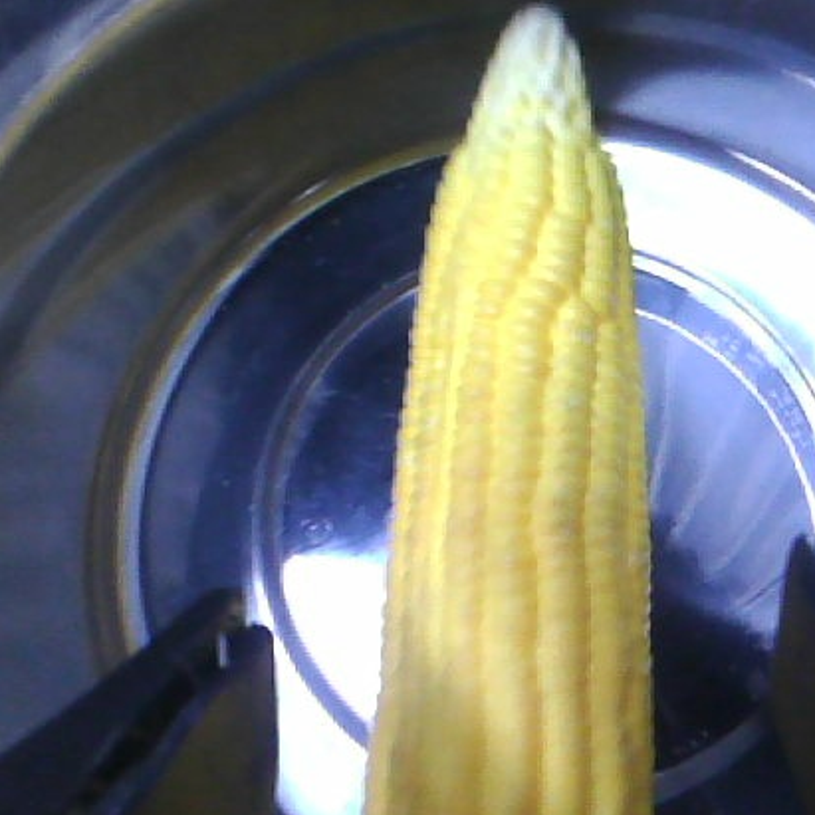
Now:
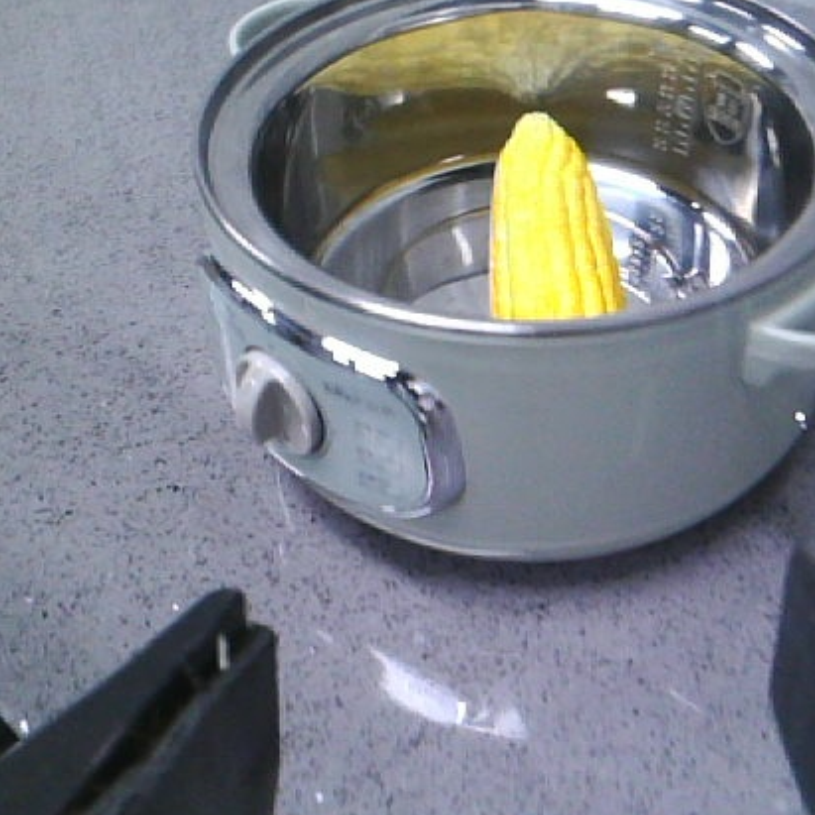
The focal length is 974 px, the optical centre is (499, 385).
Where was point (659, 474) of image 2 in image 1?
out of view
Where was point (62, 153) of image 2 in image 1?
out of view
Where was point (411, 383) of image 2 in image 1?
out of view
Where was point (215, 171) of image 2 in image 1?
out of view
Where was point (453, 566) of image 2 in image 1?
out of view
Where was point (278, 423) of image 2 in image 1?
out of view
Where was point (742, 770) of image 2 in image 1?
out of view
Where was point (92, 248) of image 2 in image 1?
out of view
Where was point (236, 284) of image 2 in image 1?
out of view
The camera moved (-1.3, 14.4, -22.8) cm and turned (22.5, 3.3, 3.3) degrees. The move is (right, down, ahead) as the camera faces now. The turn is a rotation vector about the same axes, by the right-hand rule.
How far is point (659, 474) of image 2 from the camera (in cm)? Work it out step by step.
Same point in image 1: out of view, so can't triangulate
Estimated depth ≈ 32.4 cm
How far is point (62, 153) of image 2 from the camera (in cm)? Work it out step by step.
Same point in image 1: out of view, so can't triangulate
Estimated depth ≈ 59.1 cm
